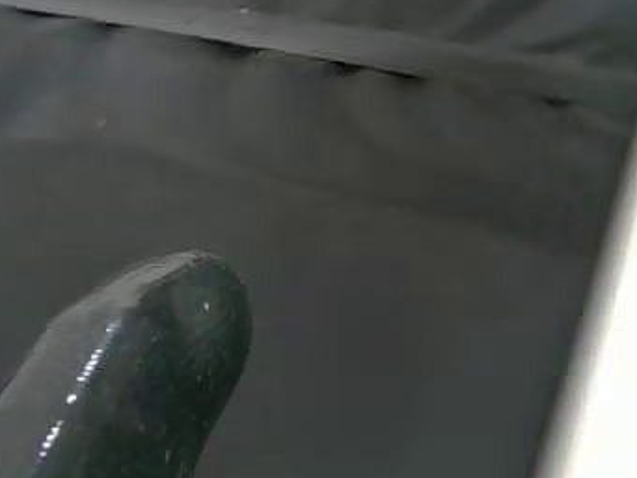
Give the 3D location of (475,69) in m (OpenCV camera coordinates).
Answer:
(0.049, -0.053, 0.232)

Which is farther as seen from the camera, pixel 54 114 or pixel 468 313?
pixel 54 114

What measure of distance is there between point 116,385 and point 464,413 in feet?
0.292

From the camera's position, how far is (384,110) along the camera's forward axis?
0.724 feet

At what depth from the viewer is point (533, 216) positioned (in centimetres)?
18.4

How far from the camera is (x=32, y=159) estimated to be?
0.218m

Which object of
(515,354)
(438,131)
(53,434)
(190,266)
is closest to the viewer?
(53,434)

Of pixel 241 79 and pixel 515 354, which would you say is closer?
pixel 515 354

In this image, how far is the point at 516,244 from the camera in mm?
177

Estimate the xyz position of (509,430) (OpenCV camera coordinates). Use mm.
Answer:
(36, 36, 139)

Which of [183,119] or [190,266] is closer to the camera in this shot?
[190,266]

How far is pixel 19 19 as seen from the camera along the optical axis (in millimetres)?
273

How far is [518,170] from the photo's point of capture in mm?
197

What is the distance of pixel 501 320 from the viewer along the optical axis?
0.160 meters

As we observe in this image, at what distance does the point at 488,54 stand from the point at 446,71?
18 mm

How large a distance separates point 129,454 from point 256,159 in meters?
0.145

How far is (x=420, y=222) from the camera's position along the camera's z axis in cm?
18.6

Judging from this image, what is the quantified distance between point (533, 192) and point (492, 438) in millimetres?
75

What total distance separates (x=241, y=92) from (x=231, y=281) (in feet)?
0.468

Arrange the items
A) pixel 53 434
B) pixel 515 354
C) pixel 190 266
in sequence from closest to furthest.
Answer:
1. pixel 53 434
2. pixel 190 266
3. pixel 515 354

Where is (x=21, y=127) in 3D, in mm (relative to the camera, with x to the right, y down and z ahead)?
(-84, -32, 228)

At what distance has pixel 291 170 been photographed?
0.205 m

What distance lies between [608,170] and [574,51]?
0.061 meters
